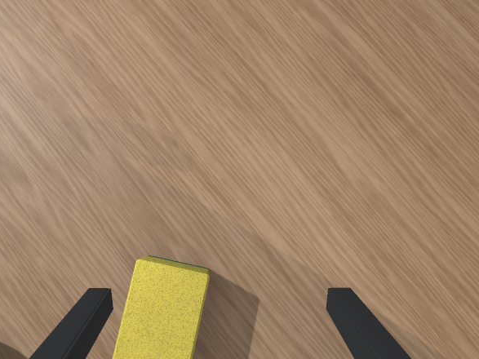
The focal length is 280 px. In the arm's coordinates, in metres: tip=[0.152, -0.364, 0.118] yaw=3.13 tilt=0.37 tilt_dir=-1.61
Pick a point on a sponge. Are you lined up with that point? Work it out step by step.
Sponge: at (160, 325)
Spot straight below the gripper: (217, 256)
Gap right in the picture ≈ -0.051 m
Gap up in the picture ≈ -0.057 m
Picture right, in the arm's axes = (cos(yaw), sin(yaw)) = (cos(3.13), sin(3.13)) = (-1.000, 0.012)
Picture up, in the arm's axes = (-sin(yaw), cos(yaw)) = (-0.012, -1.000)
Move = gap right * picture right + gap up * picture up = -0.051 * (-1.000, 0.012) + (-0.057) * (-0.012, -1.000) = (0.052, 0.056) m
Goal = tip + move = (0.152, -0.364) + (0.052, 0.056) = (0.204, -0.308) m
Length of the move = sqrt(0.052^2 + 0.056^2) = 0.076 m
Lined up (within 0.02 m)? 0.076 >= 0.02, so no
